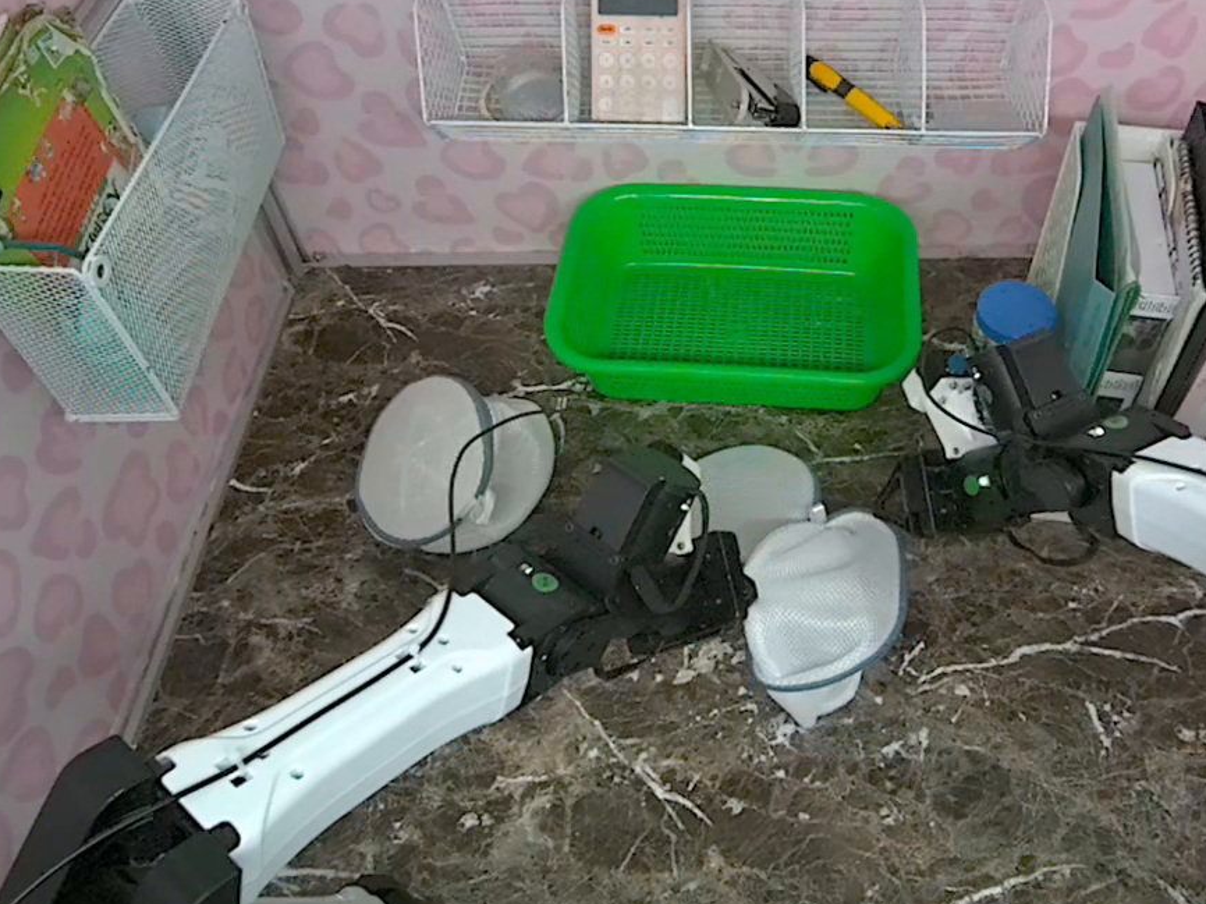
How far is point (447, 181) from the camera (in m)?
1.19
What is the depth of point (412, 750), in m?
0.52
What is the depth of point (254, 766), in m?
0.46
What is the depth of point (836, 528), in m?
0.92
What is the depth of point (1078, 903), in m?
0.80
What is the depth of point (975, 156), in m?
1.17
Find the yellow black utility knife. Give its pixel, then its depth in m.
(815, 70), 1.006 m
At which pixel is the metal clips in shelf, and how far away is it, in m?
(774, 105), 0.933 m
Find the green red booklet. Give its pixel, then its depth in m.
(45, 139), 0.748 m
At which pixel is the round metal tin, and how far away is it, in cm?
(525, 95), 94.7 cm
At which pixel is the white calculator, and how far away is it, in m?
(637, 29), 0.960 m
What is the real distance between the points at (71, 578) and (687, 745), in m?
0.54
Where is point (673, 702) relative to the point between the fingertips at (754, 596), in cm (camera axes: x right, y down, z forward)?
-6.8, 10.8, 7.1
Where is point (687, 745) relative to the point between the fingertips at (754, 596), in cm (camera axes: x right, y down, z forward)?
-5.5, 13.7, 4.9
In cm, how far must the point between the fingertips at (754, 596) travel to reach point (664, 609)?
16.6
